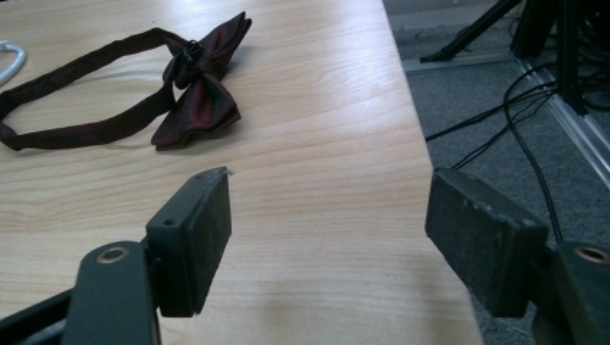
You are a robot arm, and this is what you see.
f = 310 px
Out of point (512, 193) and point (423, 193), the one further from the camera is point (512, 193).
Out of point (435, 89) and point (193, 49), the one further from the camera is point (435, 89).
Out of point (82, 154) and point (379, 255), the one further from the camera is point (82, 154).
